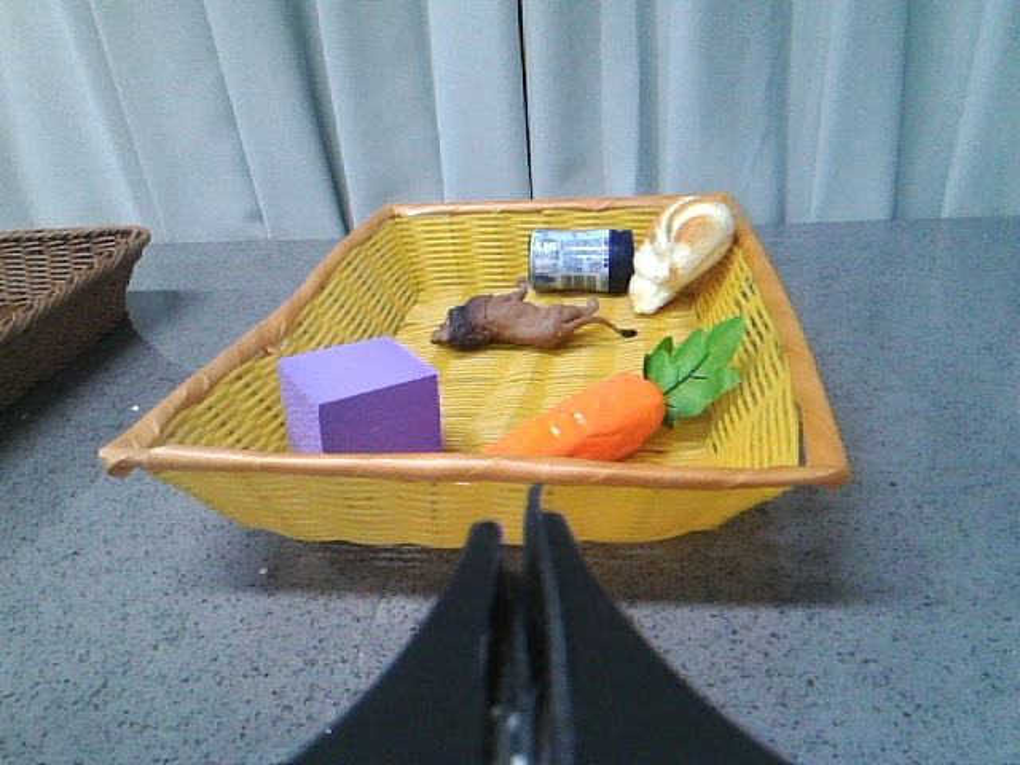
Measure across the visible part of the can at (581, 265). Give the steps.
Physical size ~ 4.6 cm
Opposite edges: (581, 230), (581, 290)
Size in pixels = 290 - 230 = 60 px
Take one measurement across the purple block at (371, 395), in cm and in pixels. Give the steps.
Physical size ~ 7.1 cm
Opposite edges: (283, 400), (436, 393)
Size in pixels = sqrt((436 - 283)**2 + (400 - 393)**2) = 153 px
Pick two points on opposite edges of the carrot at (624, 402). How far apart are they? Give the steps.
Physical size ~ 3.5 cm
Opposite edges: (610, 379), (647, 440)
Size in pixels = sqrt((647 - 610)**2 + (440 - 379)**2) = 71 px
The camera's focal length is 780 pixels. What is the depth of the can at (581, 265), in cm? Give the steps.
Distance from the camera = focal length * physical size / size in pixels = 780 * 4.6 / 60 = 59.8 cm
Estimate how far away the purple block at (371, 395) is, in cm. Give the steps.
Distance from the camera = focal length * physical size / size in pixels = 780 * 7.1 / 153 = 36.2 cm
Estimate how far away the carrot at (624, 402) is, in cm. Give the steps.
Distance from the camera = focal length * physical size / size in pixels = 780 * 3.5 / 71 = 38.5 cm
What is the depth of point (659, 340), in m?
0.537
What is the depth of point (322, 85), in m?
0.753
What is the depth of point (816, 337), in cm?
53.7
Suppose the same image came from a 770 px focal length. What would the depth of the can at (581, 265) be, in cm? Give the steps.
Distance from the camera = focal length * physical size / size in pixels = 770 * 4.6 / 60 = 59.0 cm
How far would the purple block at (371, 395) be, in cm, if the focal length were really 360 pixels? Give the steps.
Distance from the camera = focal length * physical size / size in pixels = 360 * 7.1 / 153 = 16.7 cm
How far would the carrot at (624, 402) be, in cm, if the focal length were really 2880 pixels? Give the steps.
Distance from the camera = focal length * physical size / size in pixels = 2880 * 3.5 / 71 = 142.0 cm
